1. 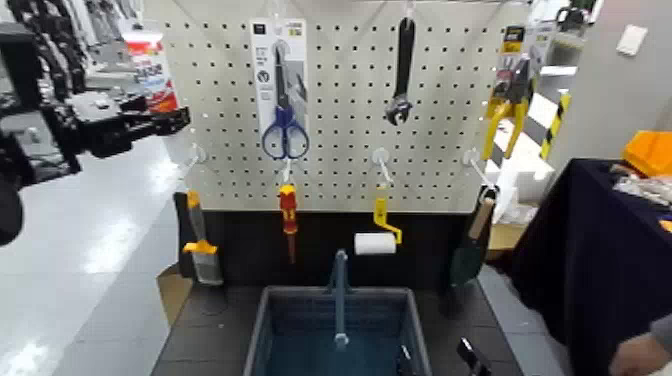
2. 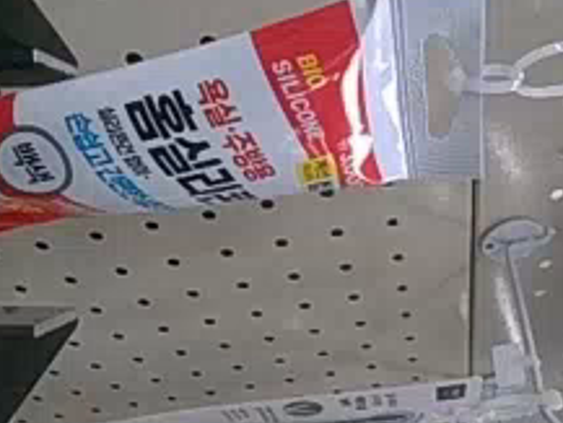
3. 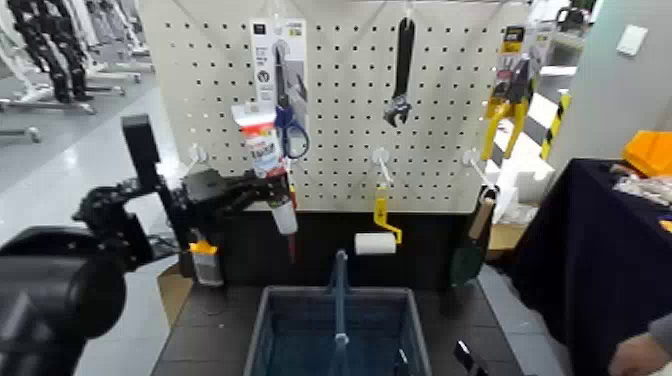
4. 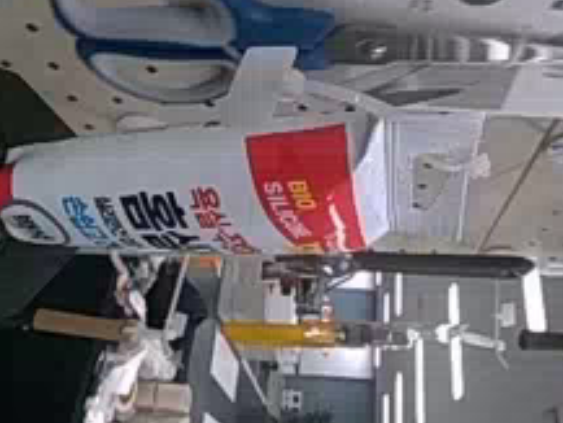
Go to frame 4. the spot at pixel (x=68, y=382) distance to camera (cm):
126
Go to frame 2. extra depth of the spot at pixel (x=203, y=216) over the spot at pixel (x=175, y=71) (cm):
16
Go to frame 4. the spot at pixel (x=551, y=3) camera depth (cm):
16
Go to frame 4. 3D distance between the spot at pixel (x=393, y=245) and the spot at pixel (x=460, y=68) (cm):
33
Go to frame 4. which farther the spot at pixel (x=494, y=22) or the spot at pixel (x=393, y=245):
spot at pixel (x=393, y=245)
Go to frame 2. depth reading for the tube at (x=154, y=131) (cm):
11
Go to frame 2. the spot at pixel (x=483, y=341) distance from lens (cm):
37
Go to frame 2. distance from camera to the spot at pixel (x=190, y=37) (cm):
21
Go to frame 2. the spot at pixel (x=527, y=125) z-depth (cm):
24
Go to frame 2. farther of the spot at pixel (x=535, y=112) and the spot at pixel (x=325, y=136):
spot at pixel (x=535, y=112)
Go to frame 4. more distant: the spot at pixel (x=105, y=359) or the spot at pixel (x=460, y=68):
spot at pixel (x=105, y=359)
